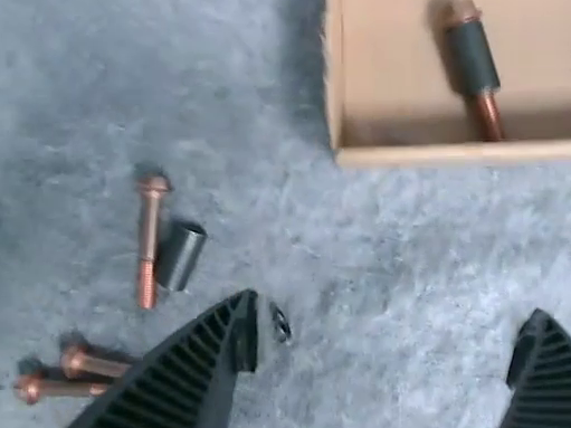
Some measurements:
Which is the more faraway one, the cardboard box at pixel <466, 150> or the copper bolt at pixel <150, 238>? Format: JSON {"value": "copper bolt"}
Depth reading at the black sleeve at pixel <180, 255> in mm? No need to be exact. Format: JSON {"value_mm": 264}
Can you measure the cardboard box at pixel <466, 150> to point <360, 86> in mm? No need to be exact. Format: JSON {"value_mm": 78}
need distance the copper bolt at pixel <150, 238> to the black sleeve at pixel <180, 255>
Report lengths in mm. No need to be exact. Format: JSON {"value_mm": 21}
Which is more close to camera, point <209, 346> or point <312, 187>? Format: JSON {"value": "point <209, 346>"}
